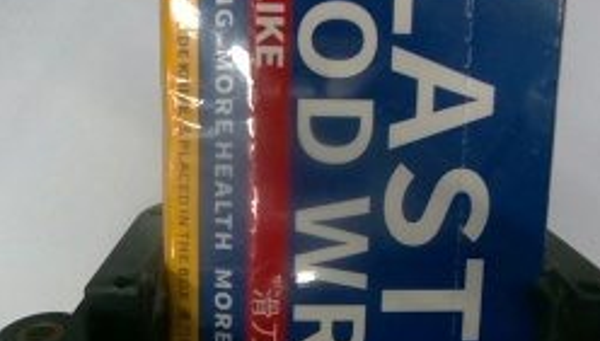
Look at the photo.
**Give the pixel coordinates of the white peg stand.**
no white peg stand in this image

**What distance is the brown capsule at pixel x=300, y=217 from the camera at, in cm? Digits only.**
no brown capsule visible

**How far away does pixel x=354, y=97 sit from the point where this was shot, in cm? Digits only.**
6.1

**Seen from the camera, which is farther off, the box at pixel x=371, y=216 or pixel x=95, y=175?**
pixel x=95, y=175

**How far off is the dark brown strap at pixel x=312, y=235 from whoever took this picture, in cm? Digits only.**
can't see any dark brown strap

